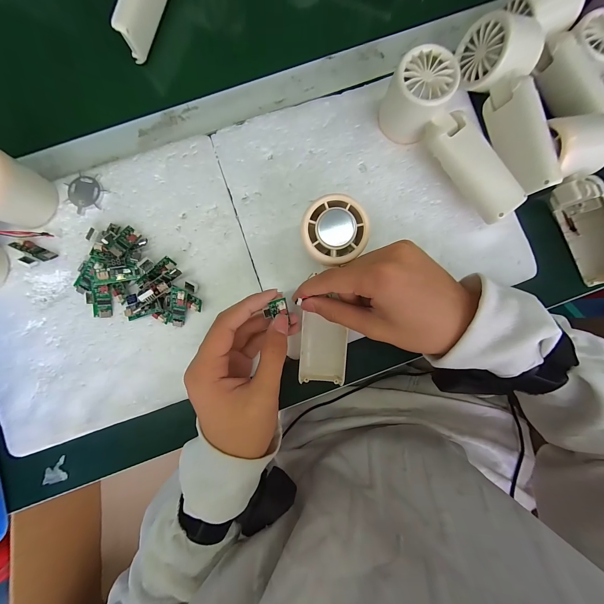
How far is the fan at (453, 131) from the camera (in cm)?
25.0
